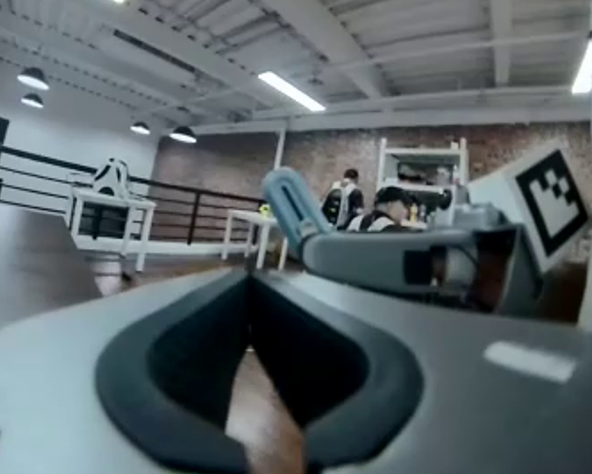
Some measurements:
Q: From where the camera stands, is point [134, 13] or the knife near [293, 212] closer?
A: knife near [293, 212]
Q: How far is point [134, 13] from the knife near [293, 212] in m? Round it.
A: 3.1
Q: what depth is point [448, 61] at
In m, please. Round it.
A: 2.4
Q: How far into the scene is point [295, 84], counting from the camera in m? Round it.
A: 2.4
